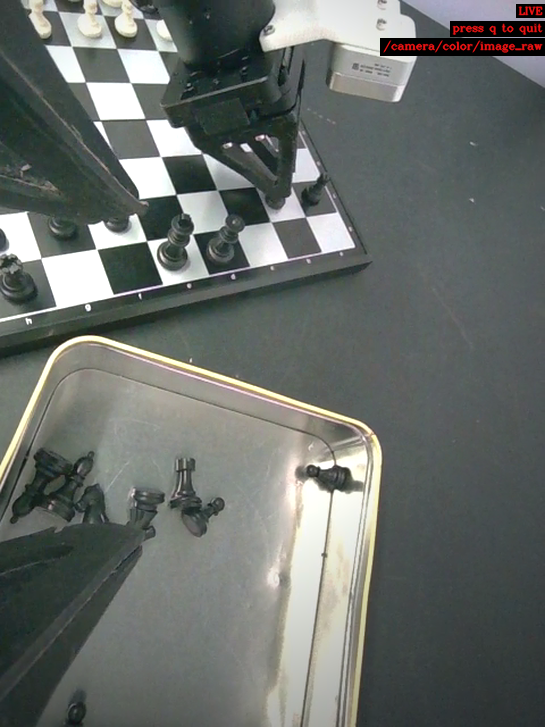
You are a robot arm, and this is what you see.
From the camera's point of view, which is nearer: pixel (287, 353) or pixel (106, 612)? Pixel (106, 612), by the look of it.
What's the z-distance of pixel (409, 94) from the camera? 18.9 in, roughly.
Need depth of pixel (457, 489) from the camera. It's roughly 13.2 in from the lens.
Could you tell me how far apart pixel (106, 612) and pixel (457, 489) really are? About 9.9 in.
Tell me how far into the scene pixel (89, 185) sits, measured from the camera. The camera is 3.0 in from pixel (89, 185).
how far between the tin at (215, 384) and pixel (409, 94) Just about 16.7 in.
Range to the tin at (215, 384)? Around 9.5 in.
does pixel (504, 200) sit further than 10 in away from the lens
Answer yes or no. Yes
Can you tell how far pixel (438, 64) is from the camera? Looks like 20.7 in.
